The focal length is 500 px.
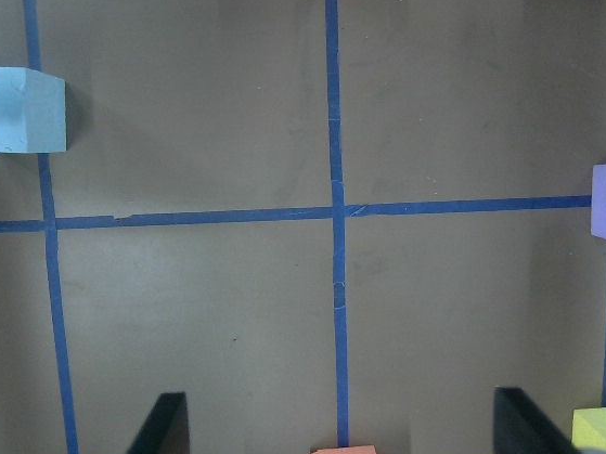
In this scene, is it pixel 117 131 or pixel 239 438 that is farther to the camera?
pixel 239 438

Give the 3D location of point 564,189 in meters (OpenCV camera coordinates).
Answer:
(0.219, -0.032, 0.423)

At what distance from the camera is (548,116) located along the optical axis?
41.4 centimetres

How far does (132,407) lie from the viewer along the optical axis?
1.487 feet

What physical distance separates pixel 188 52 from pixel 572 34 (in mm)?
311

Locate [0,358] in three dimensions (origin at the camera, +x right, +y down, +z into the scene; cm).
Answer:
(-26.8, 11.6, 44.6)

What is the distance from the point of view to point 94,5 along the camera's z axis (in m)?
0.40

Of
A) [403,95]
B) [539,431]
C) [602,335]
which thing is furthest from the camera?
[602,335]

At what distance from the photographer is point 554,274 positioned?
0.43 m

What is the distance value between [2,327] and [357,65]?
380 mm

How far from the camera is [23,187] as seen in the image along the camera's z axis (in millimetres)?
424

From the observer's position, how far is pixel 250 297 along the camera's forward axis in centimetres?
43.8

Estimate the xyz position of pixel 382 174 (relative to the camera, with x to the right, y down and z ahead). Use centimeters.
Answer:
(6.6, -4.4, 42.1)

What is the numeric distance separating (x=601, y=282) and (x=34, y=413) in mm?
514

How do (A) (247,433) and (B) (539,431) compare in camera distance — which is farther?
(A) (247,433)

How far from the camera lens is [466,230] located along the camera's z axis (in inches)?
16.88

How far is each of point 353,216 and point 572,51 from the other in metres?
0.22

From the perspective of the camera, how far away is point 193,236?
43.0 centimetres

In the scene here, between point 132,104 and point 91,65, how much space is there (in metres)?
0.04

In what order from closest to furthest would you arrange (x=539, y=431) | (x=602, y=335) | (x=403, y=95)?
1. (x=539, y=431)
2. (x=403, y=95)
3. (x=602, y=335)

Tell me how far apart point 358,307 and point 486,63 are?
228 mm

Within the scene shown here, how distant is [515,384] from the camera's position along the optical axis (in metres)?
0.45

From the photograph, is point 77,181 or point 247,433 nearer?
point 77,181
